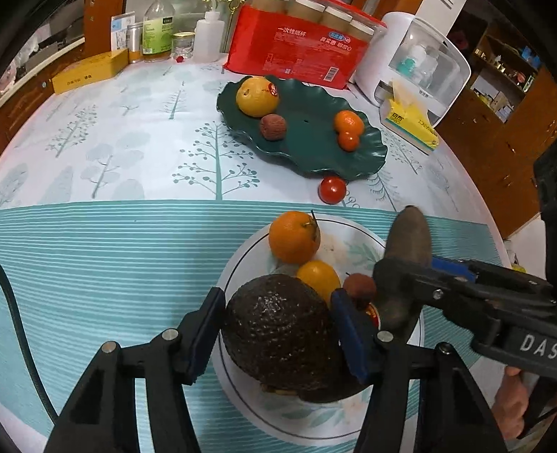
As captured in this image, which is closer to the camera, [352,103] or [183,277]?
[183,277]

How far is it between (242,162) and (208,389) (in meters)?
0.205

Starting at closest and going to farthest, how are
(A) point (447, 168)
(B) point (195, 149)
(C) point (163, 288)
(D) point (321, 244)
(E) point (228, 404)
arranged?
(E) point (228, 404) < (C) point (163, 288) < (D) point (321, 244) < (B) point (195, 149) < (A) point (447, 168)

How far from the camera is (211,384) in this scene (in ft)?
0.368

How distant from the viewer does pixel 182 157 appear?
0.204m

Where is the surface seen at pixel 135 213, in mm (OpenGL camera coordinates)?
(-121, 12, -159)

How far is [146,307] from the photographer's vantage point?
12.6 cm

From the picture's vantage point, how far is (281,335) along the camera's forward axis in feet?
0.285

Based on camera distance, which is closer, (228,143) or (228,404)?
(228,404)

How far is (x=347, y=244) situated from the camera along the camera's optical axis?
0.657 ft

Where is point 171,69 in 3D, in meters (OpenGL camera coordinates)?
(-0.214, 0.322, -0.324)

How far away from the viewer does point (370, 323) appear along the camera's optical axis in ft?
0.265

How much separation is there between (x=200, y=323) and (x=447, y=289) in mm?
106

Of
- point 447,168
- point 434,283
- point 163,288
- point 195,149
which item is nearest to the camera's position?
point 434,283

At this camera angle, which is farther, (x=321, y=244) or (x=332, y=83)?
(x=332, y=83)

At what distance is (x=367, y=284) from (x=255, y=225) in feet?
0.341

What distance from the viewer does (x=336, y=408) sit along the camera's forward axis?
0.391 ft

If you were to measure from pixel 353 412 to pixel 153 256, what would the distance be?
19.9 cm

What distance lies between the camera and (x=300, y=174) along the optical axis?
0.762 ft

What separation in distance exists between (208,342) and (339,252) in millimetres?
144

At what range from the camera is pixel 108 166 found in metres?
0.174

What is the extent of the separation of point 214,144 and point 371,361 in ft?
0.777

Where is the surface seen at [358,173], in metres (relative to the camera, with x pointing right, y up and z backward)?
(0.087, 0.058, -0.224)
